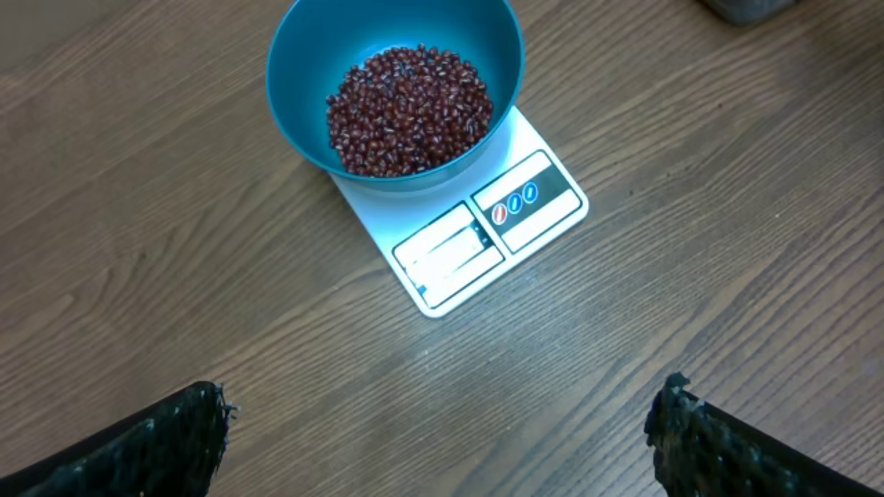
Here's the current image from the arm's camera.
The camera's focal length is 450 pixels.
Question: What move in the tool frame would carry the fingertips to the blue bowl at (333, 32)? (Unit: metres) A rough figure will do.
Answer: Measured from the fingertips in the tool frame, the blue bowl at (333, 32) lies 0.08 metres left, 0.07 metres up and 0.30 metres forward.

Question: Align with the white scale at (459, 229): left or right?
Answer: From the hand's current position, the white scale at (459, 229) is to the right.

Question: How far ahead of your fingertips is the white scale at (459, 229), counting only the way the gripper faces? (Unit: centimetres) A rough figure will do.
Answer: Along where the gripper points, the separation between its tips and the white scale at (459, 229) is 24 centimetres.

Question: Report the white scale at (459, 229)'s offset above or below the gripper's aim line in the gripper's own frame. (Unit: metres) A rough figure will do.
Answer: For the arm to point straight at the white scale at (459, 229), its up/down shift in the tool frame is 0.07 metres down.

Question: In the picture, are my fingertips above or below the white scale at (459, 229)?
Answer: In the picture, the fingertips are below the white scale at (459, 229).

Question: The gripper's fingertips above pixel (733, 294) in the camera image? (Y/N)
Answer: N.

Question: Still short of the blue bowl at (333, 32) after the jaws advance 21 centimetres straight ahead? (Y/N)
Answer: Y.

